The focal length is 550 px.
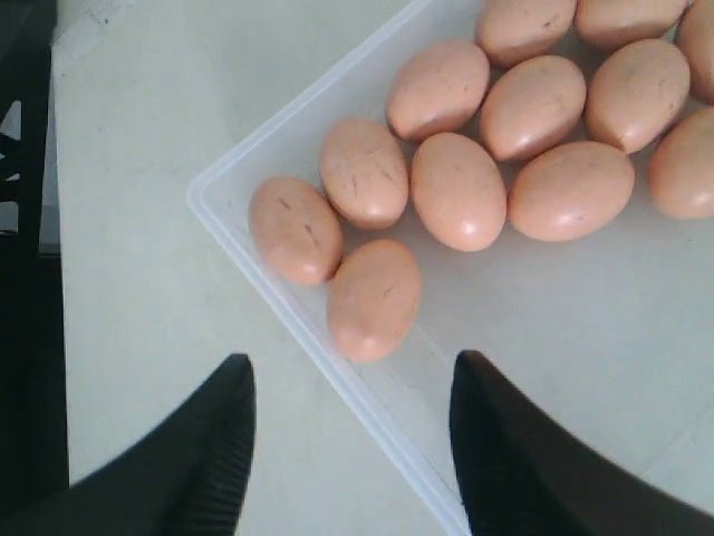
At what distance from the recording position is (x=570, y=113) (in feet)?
0.85

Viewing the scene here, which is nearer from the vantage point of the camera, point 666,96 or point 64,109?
point 666,96

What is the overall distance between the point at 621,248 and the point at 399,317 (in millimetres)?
128

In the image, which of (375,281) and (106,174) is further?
(106,174)

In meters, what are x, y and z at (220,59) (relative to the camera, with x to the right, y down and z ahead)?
(-0.079, -0.109, 0.325)

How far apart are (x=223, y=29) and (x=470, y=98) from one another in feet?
0.52

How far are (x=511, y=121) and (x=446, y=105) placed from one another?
31mm

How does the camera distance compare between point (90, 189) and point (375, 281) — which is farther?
point (90, 189)

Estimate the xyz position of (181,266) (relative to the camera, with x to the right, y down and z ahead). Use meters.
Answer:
(-0.095, 0.012, 0.303)

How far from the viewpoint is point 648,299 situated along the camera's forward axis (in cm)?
27.9

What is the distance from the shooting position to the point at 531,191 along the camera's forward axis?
25.5cm

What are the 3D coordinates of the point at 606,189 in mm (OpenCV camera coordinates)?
(112, -25, 246)

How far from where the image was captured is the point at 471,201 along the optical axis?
9.76 inches

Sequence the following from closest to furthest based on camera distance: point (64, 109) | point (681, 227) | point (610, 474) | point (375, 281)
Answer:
point (610, 474), point (375, 281), point (681, 227), point (64, 109)

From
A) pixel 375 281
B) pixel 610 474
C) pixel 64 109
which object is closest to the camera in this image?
pixel 610 474

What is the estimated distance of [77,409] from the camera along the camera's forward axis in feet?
0.96

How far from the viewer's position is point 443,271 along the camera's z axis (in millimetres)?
288

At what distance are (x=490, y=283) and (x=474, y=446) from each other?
190 mm

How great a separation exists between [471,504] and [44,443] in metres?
0.31

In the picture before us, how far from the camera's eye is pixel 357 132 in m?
0.26

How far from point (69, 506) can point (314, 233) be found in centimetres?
19.3

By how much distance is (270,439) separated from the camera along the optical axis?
0.28 meters

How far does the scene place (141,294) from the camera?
30.2 centimetres
